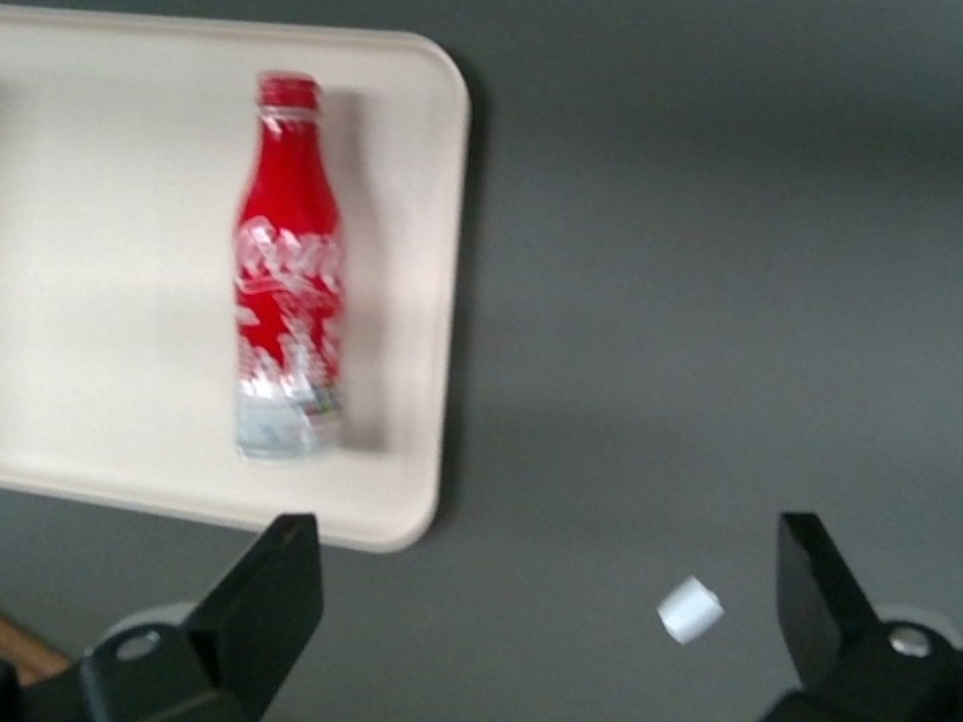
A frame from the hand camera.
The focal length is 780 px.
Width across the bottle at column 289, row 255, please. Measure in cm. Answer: Around 5.1 cm, I'd say.
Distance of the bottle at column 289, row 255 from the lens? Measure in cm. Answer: It's about 37.7 cm away.
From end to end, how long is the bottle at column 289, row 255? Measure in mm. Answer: around 190 mm
